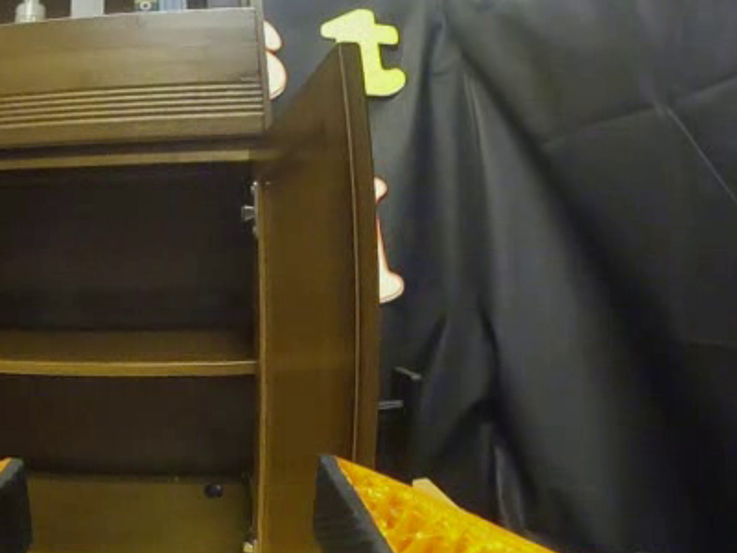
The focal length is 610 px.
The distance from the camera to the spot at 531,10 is one hundred nine centimetres.
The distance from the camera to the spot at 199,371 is fifty-three centimetres.
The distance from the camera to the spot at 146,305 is eighty-four centimetres.
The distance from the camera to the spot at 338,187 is twenty-eight centimetres.
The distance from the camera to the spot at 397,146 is one hundred forty-two centimetres.
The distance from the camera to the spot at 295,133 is thirty-seven centimetres.
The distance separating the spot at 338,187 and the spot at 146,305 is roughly sixty-four centimetres.
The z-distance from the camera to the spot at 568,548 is one hundred two centimetres.
